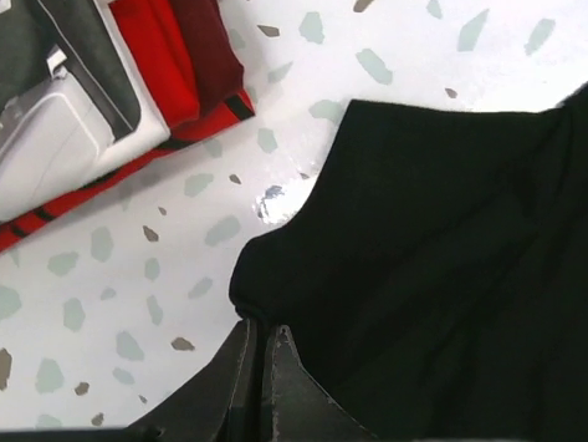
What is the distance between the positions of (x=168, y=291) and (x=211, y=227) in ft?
0.14

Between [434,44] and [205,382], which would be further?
[434,44]

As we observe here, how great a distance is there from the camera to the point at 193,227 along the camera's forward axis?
243 millimetres

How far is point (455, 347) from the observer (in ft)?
0.72

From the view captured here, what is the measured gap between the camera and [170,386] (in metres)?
0.26

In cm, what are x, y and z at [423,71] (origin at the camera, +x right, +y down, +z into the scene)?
(5.5, -6.3, 21.0)

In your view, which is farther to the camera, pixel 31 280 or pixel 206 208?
pixel 31 280

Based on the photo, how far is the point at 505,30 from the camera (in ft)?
0.66

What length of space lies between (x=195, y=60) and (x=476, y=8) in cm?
11.7

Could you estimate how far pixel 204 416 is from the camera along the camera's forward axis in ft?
0.25

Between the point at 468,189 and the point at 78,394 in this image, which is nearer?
the point at 468,189

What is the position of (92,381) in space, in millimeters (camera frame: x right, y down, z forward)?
(-114, 91, 266)

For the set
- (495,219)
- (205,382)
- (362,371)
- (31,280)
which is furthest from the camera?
(31,280)

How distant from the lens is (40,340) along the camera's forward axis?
27.2cm

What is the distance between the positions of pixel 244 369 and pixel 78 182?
11.6 cm

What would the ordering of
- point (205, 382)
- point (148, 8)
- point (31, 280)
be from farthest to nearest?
point (31, 280), point (148, 8), point (205, 382)

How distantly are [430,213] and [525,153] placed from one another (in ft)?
0.15

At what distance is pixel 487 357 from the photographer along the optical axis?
0.701 feet

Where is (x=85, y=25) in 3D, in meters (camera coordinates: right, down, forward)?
(-0.071, -0.066, 0.168)

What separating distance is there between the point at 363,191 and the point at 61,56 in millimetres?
130

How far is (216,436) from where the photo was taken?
0.07m

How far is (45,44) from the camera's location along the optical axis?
0.17m

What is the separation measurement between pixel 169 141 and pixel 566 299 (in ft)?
0.61
